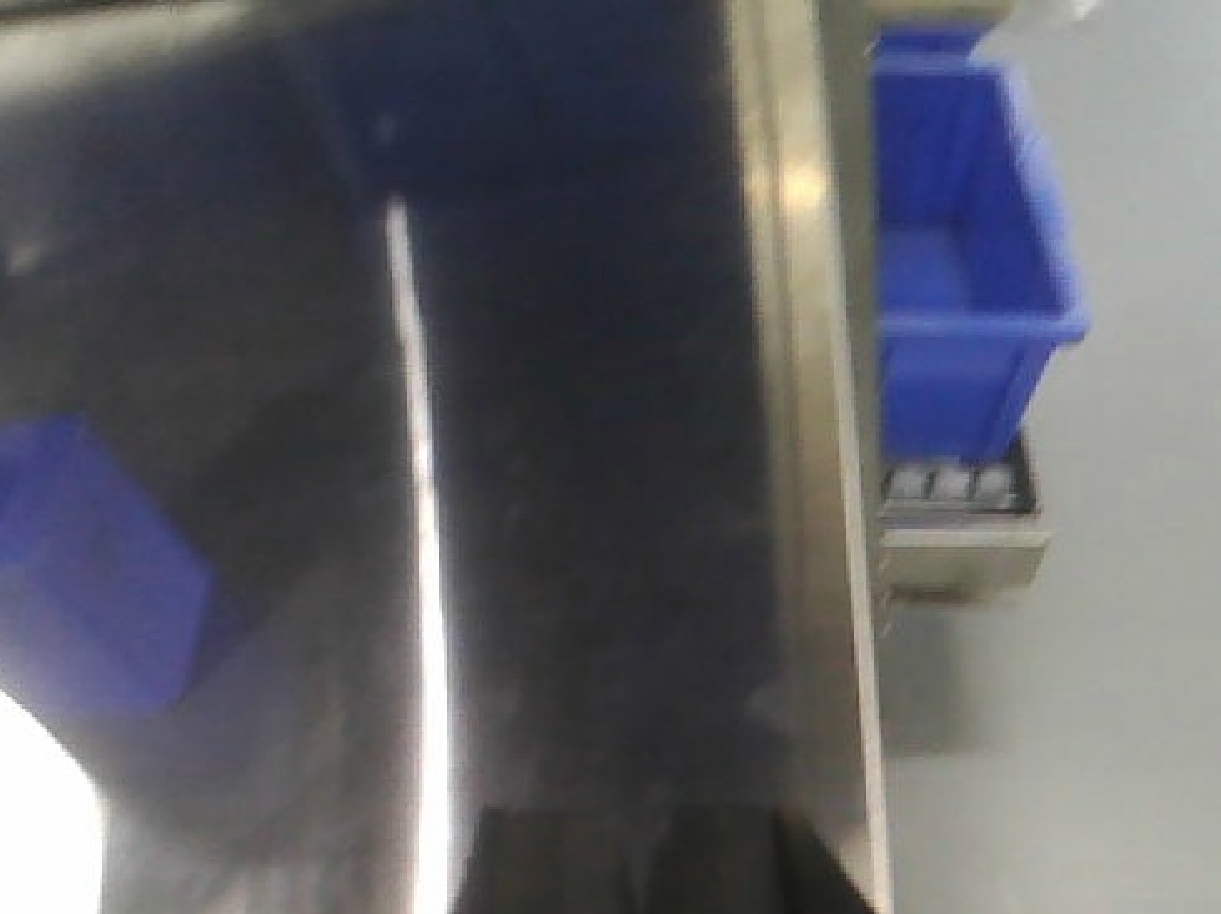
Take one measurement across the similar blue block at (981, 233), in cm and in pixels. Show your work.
True size ~ 38.3 cm
Edge pixels: (977, 63), (988, 460)
Size in the image = sqrt((988 - 977)**2 + (460 - 63)**2) = 397 px
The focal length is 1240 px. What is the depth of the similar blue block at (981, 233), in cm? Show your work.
Distance from the camera = focal length * true size / size in the image = 1240 * 38.3 / 397 = 119.6 cm
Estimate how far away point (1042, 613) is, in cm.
124.3
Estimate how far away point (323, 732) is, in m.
0.307
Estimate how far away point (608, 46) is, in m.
0.463
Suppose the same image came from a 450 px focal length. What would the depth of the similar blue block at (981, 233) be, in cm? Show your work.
Distance from the camera = focal length * true size / size in the image = 450 * 38.3 / 397 = 43.4 cm
